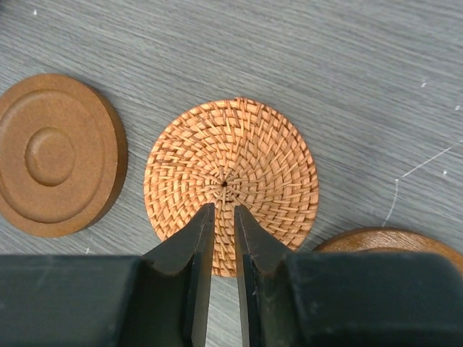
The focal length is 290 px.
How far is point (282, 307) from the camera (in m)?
0.040
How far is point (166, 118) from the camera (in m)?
0.182
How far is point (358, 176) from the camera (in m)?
0.159
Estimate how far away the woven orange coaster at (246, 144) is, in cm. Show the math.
Actual size ≈ 10.5 cm
Opposite edges: (149, 220), (308, 150)
Apparent size = sqrt((308 - 149)^2 + (220 - 150)^2) = 174 px
Depth = focal length * actual size / apparent size = 290 * 10.5 / 174 = 17.5 cm
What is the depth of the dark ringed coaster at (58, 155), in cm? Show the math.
Actual size ≈ 10.4 cm
Opposite edges: (63, 76), (63, 235)
Apparent size = 235 - 76 = 159 px
Depth = focal length * actual size / apparent size = 290 * 10.4 / 159 = 19.0 cm
